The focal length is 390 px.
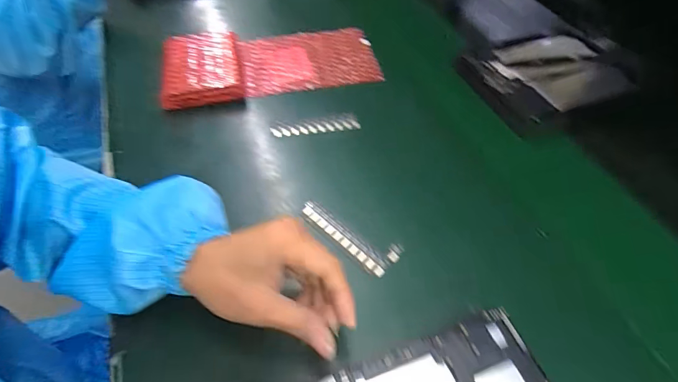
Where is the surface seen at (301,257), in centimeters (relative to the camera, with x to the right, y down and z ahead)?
(-2.4, 4.3, 24.8)

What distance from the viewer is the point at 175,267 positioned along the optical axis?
0.26 metres

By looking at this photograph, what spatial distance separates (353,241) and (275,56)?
11.80 inches

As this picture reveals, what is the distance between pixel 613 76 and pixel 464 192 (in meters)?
0.24

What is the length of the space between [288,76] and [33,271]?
0.34 meters

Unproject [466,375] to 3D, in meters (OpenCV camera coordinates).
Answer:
(0.088, 0.128, 0.270)

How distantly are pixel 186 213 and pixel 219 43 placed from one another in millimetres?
330

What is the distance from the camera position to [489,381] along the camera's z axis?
26.7 cm

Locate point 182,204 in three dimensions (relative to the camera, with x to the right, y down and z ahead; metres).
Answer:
(-0.115, 0.010, 0.286)

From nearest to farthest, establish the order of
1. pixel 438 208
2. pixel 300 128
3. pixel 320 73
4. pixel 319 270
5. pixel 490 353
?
pixel 319 270, pixel 490 353, pixel 300 128, pixel 320 73, pixel 438 208

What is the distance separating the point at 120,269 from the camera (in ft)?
0.82

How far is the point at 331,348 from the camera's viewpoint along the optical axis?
0.820ft

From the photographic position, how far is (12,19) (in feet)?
1.62

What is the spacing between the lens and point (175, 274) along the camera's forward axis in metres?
0.26

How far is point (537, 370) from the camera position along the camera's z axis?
271mm

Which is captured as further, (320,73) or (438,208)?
(438,208)

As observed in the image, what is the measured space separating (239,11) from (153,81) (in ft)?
1.23

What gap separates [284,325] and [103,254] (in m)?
0.13

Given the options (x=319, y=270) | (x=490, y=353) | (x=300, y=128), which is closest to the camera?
(x=319, y=270)

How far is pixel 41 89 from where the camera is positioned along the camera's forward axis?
668 mm

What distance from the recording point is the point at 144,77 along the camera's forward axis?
0.62 metres

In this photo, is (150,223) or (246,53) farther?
(246,53)

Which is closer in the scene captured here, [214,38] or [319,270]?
[319,270]
